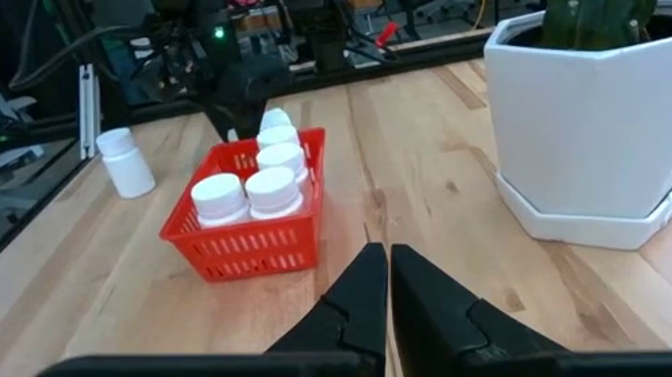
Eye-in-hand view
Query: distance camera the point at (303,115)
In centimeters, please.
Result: 62.4 cm
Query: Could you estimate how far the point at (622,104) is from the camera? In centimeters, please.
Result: 23.4 cm
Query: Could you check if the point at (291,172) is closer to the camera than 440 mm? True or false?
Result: true
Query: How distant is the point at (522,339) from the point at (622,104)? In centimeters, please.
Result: 22.9 cm
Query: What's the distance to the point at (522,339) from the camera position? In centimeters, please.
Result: 6.0 cm
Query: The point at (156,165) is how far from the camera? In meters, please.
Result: 0.571 m
